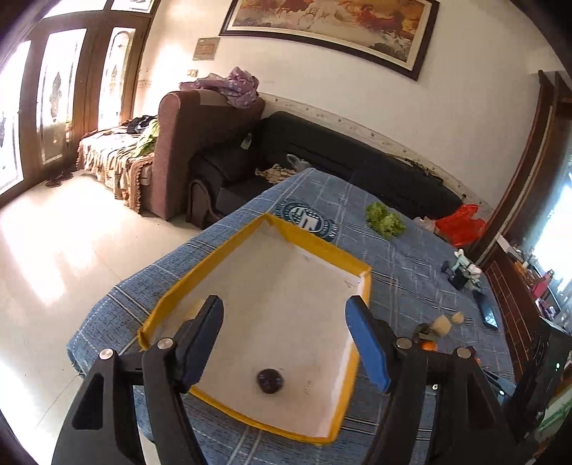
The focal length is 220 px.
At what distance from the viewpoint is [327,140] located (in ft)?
4.928

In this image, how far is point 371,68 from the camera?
1238 millimetres

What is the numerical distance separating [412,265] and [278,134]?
143.6 cm

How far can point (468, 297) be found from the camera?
0.474 m

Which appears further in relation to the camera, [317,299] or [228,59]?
[228,59]

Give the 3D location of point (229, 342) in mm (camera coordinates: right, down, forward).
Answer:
(-66, 121, 236)

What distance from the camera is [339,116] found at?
1.547m

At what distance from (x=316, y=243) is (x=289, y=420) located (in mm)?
297

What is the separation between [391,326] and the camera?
332 millimetres

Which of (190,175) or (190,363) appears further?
(190,175)

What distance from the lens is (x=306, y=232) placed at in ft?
1.312

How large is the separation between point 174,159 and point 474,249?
232.5 cm

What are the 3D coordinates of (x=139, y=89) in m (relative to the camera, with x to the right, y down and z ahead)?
(-2.000, -2.068, 1.975)

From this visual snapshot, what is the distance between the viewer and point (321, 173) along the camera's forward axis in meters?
0.783

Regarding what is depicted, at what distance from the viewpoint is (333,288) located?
1.200 feet

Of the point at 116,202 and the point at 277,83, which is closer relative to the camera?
the point at 116,202

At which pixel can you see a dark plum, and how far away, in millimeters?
[270, 381], 195 millimeters

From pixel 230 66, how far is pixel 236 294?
2228mm
